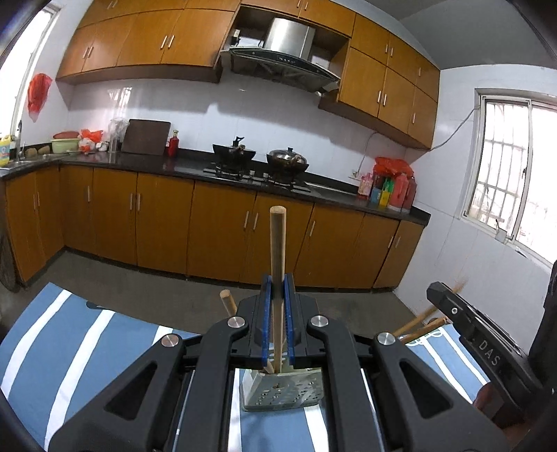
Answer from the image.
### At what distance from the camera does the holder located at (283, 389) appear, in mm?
209

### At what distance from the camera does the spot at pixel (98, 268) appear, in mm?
1133

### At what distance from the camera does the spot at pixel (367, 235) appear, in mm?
1537

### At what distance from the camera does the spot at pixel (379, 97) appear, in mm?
1359

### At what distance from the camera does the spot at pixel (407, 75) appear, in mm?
1303

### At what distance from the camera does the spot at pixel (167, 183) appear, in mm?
1134

